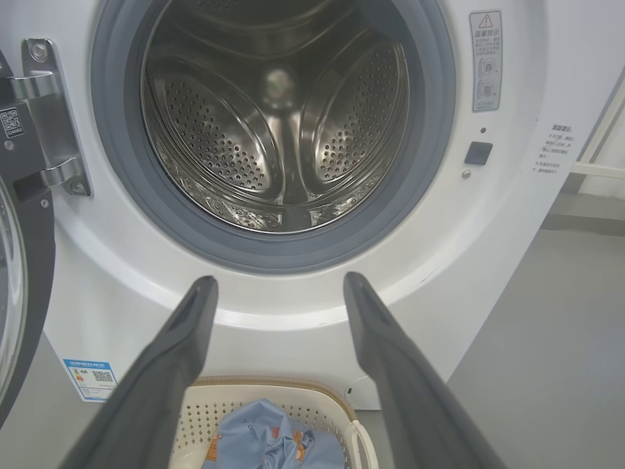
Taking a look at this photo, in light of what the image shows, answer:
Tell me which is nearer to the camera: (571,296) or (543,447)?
(543,447)

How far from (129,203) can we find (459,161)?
32.5cm

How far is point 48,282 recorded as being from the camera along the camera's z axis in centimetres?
25.9

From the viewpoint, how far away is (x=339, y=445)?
0.38 meters

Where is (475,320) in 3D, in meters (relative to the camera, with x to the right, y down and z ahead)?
(0.202, 0.107, 0.414)

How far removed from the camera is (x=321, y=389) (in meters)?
0.42

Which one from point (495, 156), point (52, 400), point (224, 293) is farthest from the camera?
point (52, 400)

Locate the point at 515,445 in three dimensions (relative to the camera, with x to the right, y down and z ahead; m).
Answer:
(0.325, 0.338, 0.528)

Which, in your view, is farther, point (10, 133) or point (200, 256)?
point (200, 256)

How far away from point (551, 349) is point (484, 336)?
14.6 centimetres

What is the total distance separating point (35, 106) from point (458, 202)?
15.14 inches

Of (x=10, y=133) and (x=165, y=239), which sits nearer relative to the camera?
(x=10, y=133)

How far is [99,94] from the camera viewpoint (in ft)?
0.81

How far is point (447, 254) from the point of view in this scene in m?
0.36

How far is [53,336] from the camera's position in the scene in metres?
0.38

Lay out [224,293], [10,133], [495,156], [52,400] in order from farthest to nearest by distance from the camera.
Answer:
[52,400]
[224,293]
[495,156]
[10,133]

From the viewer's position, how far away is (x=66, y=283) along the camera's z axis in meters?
0.33

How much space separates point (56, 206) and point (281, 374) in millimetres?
341

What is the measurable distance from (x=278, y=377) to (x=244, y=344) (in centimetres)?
6.8

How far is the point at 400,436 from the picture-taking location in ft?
0.22

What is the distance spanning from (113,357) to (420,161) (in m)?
0.44

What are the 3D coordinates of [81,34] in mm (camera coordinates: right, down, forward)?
(-178, -154, 224)

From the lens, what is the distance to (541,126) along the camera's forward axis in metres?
0.29
